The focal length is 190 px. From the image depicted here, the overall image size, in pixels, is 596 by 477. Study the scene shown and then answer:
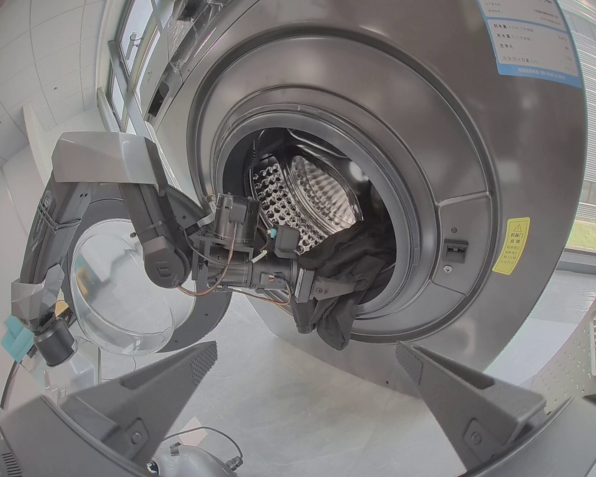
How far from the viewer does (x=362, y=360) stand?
0.358 meters

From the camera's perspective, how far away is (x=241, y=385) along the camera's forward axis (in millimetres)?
520

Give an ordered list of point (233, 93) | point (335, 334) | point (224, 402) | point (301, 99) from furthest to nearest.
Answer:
point (224, 402)
point (335, 334)
point (233, 93)
point (301, 99)

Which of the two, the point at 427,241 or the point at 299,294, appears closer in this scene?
the point at 427,241

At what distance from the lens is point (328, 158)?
46.5cm

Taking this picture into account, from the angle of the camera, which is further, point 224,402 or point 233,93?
point 224,402

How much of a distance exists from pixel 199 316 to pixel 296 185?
0.435 m

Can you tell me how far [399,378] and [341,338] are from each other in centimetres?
21.1

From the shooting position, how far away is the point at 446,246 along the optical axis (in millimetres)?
145

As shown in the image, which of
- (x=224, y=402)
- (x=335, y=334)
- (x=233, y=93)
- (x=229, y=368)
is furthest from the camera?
(x=229, y=368)

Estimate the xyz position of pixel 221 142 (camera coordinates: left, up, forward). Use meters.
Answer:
(0.103, 0.130, 0.237)

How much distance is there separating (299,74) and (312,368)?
65.9 centimetres

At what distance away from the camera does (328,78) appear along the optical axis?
0.408ft

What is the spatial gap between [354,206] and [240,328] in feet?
2.140

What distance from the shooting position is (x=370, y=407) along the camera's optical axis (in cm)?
36.6

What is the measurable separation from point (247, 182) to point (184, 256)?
8.08 inches

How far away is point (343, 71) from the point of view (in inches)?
4.52

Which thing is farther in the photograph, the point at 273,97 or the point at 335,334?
the point at 335,334

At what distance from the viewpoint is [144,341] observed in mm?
350

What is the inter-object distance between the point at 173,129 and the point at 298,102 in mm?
261

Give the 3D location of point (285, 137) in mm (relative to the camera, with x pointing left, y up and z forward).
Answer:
(34, 279, 499)

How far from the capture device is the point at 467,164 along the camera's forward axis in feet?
0.330

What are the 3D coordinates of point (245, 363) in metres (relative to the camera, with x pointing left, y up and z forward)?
(0.189, -0.440, 0.592)
